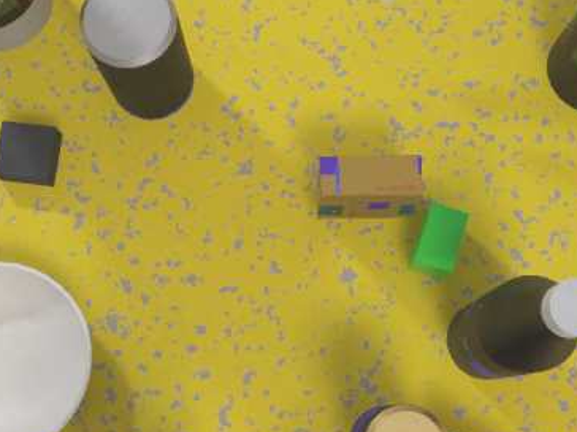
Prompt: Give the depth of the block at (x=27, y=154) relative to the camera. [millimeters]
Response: 710 mm.

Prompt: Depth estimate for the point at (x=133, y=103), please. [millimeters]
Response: 698 mm.

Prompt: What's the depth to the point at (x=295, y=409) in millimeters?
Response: 692 mm.

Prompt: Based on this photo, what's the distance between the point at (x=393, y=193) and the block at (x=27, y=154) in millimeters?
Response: 281 mm.

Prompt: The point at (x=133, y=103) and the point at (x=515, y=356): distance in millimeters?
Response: 336 mm.

